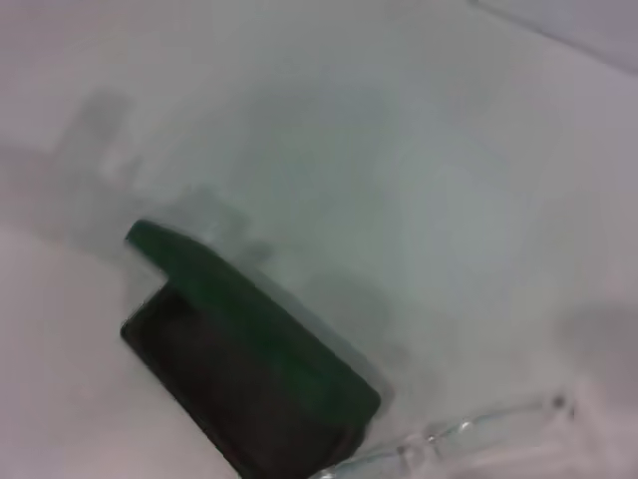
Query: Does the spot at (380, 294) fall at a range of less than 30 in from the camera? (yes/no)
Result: Yes.
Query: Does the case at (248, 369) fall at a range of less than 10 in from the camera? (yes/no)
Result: No.
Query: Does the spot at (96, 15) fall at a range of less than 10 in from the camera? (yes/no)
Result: No.
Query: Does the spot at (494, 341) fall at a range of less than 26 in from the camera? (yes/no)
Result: Yes.
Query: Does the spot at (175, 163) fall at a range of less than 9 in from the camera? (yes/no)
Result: No.
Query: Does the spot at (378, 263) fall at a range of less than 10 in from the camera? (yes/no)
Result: No.
